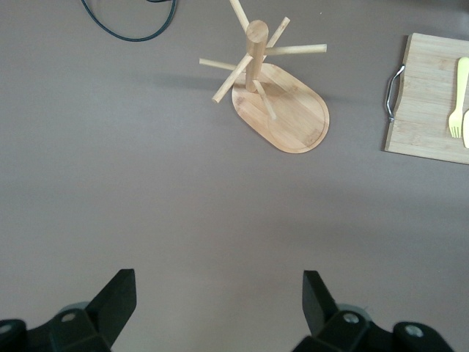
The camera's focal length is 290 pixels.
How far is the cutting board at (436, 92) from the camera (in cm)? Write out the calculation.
Actual span: about 23.8 cm
Opposite edges: (426, 157), (445, 38)
Span in the image = sqrt((445 - 426)^2 + (157 - 38)^2) = 121 px
Depth = focal length * actual span / span in the image = 290 * 23.8 / 121 = 57.0 cm
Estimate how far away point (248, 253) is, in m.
0.63
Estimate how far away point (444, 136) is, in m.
0.58
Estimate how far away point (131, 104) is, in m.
0.60
